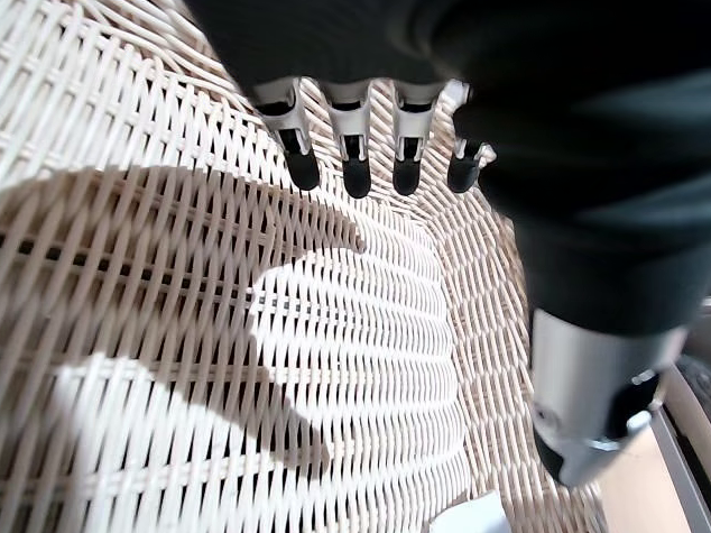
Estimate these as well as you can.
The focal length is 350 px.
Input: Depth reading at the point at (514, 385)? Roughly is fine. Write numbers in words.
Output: twenty-three centimetres
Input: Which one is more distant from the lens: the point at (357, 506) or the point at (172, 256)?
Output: the point at (357, 506)
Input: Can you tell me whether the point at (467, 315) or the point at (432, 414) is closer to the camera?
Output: the point at (432, 414)
